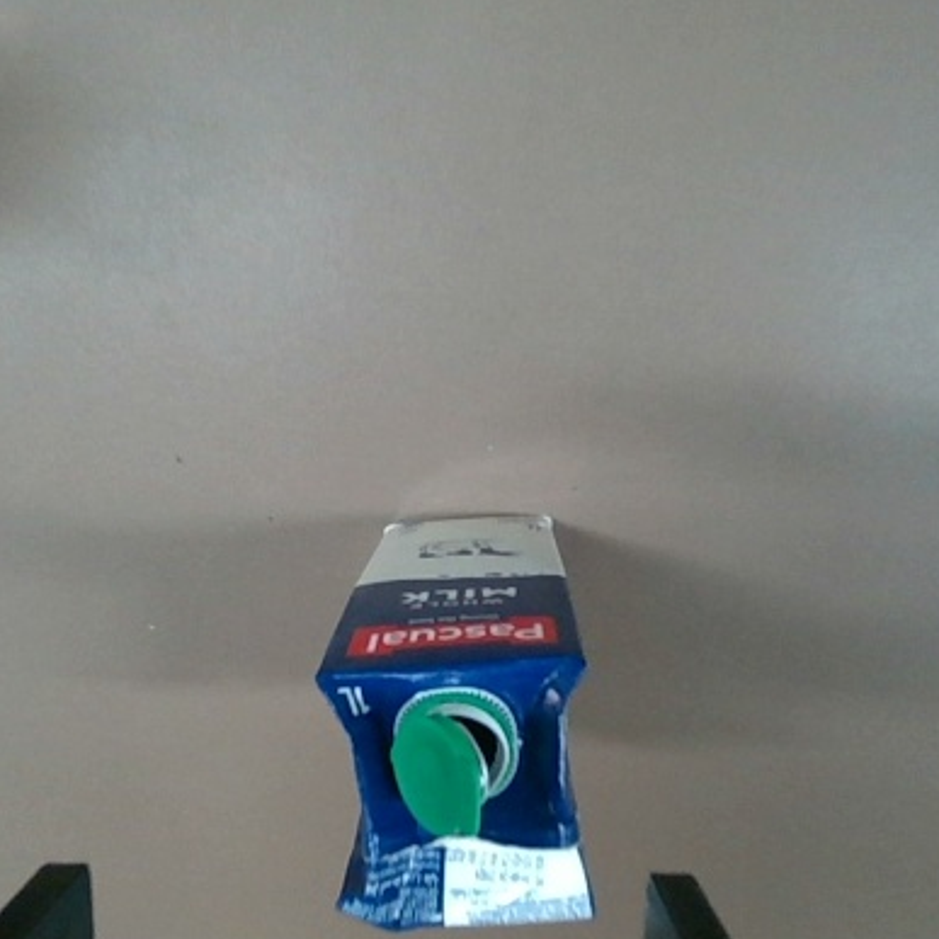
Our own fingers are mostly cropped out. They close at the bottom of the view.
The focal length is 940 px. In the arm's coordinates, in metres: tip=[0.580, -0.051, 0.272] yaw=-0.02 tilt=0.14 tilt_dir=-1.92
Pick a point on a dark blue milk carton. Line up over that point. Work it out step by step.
Dark blue milk carton: pixel (452, 668)
Where the gripper would land: (401, 753)
Offset right in the image ~ 0.013 m
Offset up in the image ~ 0.017 m
Image right, in the arm's axes = (cos(yaw), sin(yaw)) = (cos(-0.02), sin(-0.02)) = (1.000, -0.020)
Image up, in the arm's axes = (-sin(yaw), cos(yaw)) = (0.020, 1.000)
Move = offset right * image right + offset up * image up = 0.013 * (1.000, -0.020) + 0.017 * (0.020, 1.000) = (0.013, 0.017) m
New position = tip + move = (0.580, -0.051) + (0.013, 0.017) = (0.593, -0.034) m
Distance to move = sqrt(0.013**2 + 0.017**2) = 0.021 m
Lined up before the move (within 0.02 m)? 0.021 >= 0.02, so no
